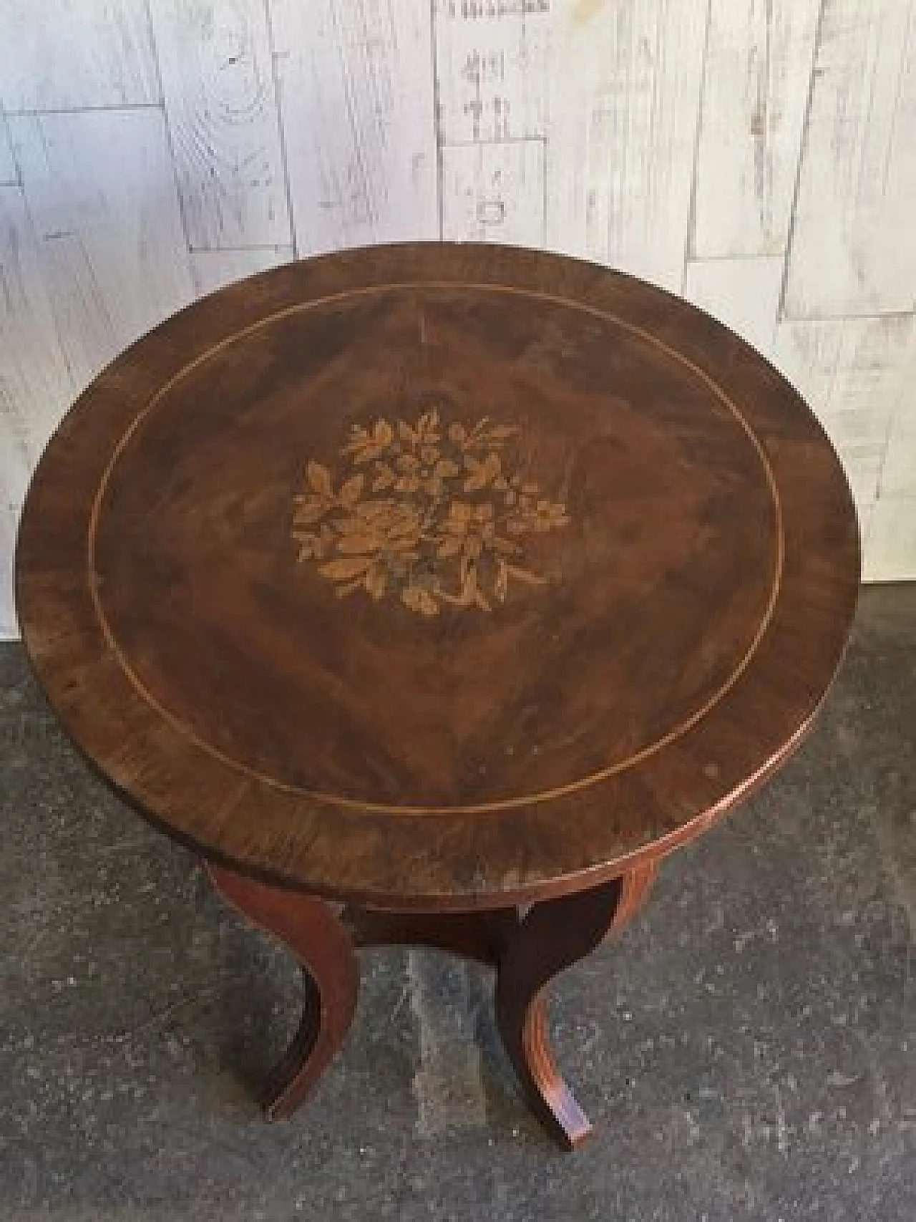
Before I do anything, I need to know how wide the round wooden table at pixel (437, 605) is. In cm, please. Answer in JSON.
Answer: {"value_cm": 50.0}
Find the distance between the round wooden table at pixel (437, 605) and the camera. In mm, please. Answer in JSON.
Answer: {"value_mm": 1412}
